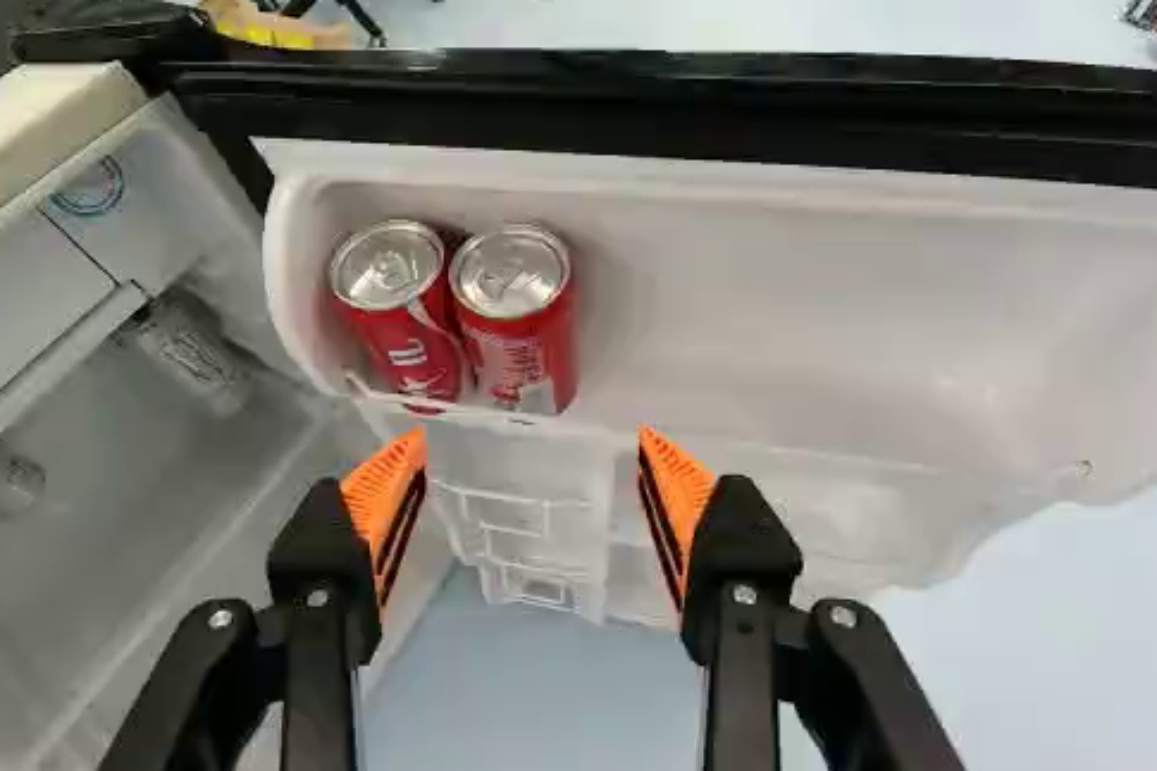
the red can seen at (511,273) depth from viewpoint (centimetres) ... 25
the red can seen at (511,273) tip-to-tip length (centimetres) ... 9
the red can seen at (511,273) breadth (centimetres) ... 5
